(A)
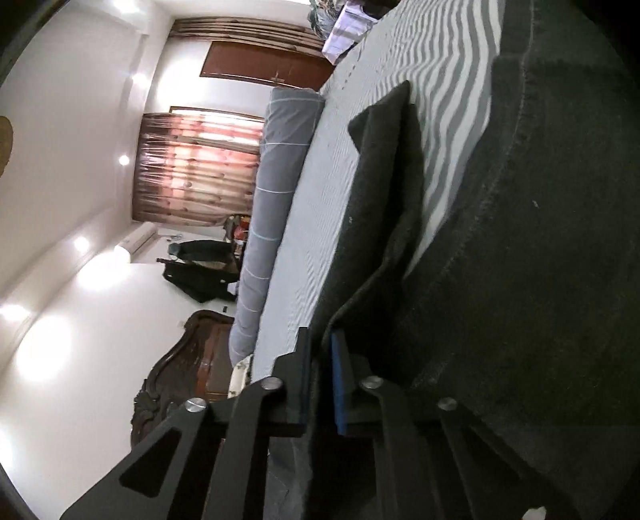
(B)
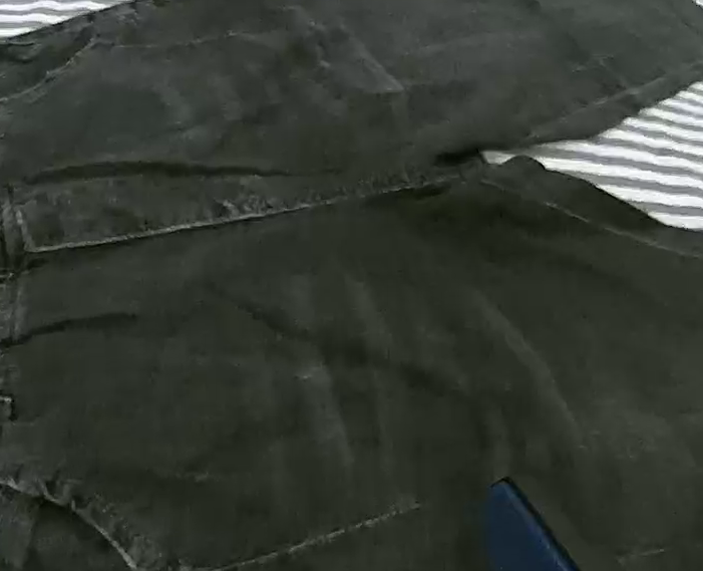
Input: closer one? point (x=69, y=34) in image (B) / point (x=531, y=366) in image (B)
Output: point (x=531, y=366) in image (B)
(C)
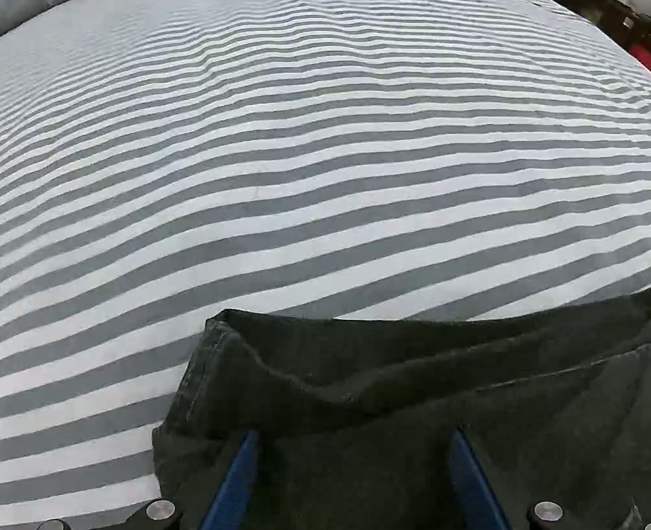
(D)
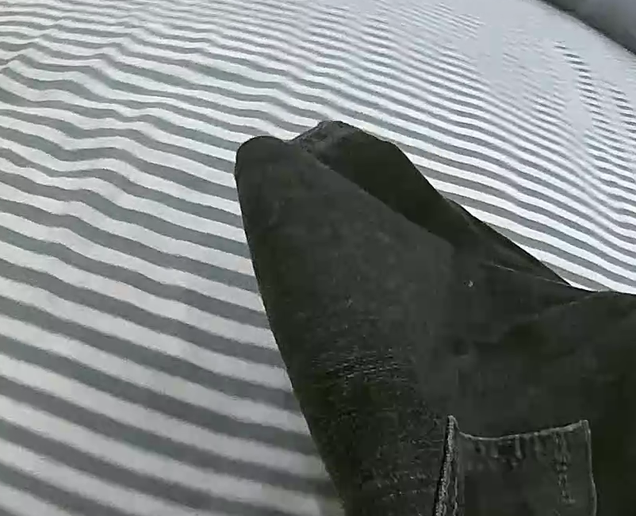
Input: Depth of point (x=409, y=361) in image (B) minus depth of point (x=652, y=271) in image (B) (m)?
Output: -0.05
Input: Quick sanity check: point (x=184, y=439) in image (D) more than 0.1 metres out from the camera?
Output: Yep.
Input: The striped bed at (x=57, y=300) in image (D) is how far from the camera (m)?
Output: 0.21
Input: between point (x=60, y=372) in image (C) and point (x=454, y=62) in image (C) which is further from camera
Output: point (x=454, y=62) in image (C)
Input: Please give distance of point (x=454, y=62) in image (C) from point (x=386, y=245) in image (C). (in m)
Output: 0.21
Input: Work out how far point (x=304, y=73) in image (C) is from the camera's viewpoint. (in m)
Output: 0.25
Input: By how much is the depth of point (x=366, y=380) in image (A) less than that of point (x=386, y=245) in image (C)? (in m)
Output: 0.09
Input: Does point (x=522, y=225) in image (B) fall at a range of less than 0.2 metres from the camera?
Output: Nope.
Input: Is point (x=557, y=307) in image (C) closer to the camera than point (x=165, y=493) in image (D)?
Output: Yep.
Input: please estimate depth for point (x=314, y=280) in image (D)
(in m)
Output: 0.12
